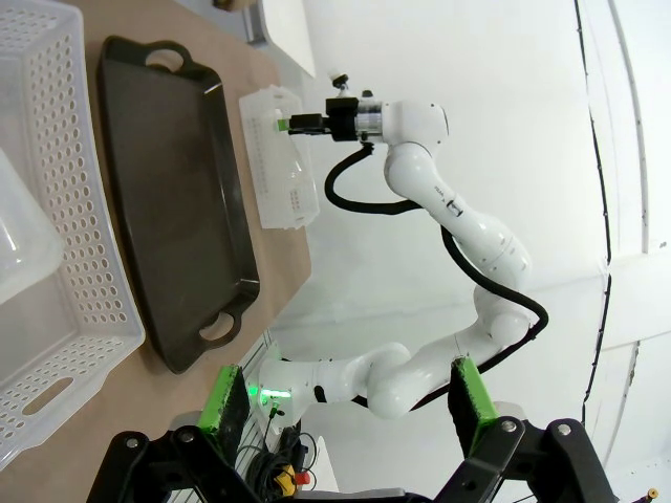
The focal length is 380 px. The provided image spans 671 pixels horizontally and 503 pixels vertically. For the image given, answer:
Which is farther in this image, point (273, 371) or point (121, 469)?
point (273, 371)

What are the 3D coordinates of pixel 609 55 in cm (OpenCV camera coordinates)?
(125.4, -92.1, 123.0)

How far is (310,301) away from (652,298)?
5.836ft

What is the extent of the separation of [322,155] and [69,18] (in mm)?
1463

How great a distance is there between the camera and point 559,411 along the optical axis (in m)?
1.70

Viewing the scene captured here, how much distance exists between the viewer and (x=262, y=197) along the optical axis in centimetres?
73.3

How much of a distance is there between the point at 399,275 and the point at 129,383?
1.48 m

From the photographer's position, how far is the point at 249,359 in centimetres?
94.9

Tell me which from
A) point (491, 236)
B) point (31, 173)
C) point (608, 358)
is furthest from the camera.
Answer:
point (608, 358)

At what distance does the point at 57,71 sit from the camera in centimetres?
22.3

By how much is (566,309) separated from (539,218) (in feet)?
1.56

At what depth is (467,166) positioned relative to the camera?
1536 millimetres

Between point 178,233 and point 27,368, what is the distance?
0.28m

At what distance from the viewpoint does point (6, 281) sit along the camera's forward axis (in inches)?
6.26

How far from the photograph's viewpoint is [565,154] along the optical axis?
4.640 feet

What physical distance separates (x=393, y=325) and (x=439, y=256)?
404 millimetres

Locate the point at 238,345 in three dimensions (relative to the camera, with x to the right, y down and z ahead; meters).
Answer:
(-0.159, 0.146, 0.599)

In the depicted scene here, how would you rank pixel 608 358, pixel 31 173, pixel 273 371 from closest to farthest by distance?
pixel 31 173 → pixel 273 371 → pixel 608 358

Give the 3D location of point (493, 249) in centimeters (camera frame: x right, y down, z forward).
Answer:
(29.6, -1.2, 67.3)

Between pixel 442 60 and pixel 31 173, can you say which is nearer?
pixel 31 173

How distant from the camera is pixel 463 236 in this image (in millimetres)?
680

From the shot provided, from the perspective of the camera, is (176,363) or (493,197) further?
(493,197)

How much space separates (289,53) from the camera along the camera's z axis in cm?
110.6
